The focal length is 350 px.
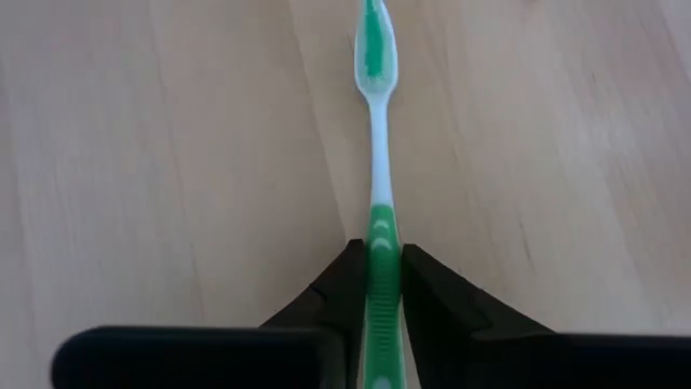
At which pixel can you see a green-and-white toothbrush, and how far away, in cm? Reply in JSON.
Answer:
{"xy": [377, 162], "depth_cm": 9.2}

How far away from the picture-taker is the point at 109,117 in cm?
8.7

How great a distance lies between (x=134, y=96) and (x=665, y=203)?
0.149 meters

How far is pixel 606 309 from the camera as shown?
96mm

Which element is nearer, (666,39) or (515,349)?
(515,349)

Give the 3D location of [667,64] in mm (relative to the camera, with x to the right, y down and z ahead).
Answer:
(96, -40, 104)

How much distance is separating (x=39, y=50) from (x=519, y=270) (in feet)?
0.446

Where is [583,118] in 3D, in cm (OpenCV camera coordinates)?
(6.8, -2.3, 10.0)

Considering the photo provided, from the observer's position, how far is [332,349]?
4.1 centimetres

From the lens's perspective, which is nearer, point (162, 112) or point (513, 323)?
point (513, 323)

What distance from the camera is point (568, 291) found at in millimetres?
95

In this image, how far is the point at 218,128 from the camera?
0.292ft

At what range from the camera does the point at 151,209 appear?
0.282 ft

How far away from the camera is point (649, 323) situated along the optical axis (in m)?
0.097

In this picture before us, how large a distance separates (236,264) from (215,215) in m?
0.013

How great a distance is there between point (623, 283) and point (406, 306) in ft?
0.204

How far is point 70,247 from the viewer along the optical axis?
8.3cm

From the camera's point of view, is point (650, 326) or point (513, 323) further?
point (650, 326)
